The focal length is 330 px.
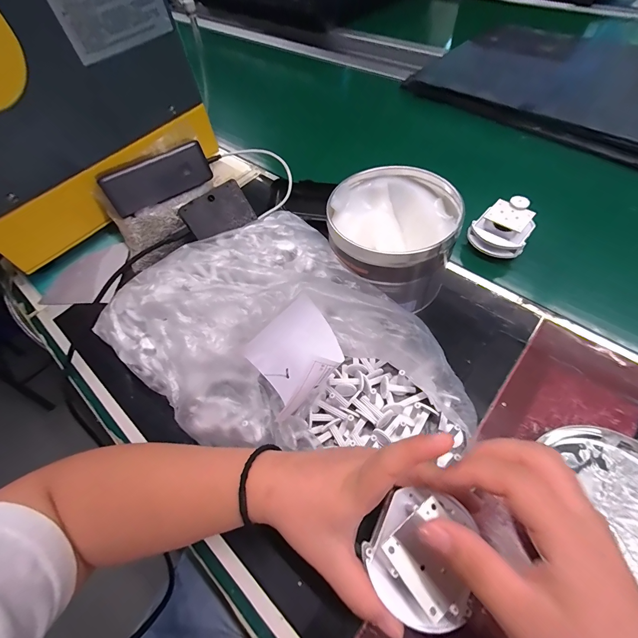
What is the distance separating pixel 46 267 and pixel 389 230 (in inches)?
18.19

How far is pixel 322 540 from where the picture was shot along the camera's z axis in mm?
196

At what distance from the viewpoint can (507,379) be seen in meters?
0.313

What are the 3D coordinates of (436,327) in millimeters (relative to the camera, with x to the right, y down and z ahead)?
(126, 9, 349)

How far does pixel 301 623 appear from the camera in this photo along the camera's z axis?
0.232m

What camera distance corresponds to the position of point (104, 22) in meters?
0.348

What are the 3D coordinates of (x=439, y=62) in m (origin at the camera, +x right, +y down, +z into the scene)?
(0.243, -0.519, 0.663)

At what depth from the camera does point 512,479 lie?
15.6 cm

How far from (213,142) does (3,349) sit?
57.52 inches

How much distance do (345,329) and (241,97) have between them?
3.445ft

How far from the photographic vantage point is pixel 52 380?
108.4cm

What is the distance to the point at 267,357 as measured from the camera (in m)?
0.285

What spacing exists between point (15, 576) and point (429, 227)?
413mm

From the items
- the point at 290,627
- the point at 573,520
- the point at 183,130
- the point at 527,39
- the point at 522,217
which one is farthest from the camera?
the point at 527,39

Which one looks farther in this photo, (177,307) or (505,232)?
(505,232)

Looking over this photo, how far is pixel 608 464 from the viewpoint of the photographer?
26.8 centimetres

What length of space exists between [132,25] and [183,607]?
66.5cm

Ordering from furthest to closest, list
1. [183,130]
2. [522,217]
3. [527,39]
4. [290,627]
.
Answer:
[527,39] > [183,130] > [522,217] > [290,627]

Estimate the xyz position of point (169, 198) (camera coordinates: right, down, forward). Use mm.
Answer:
(-193, -156, 424)

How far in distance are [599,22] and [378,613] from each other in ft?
4.761

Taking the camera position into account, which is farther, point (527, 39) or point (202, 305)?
point (527, 39)

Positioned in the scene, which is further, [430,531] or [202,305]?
[202,305]

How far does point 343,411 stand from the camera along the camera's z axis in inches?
11.69
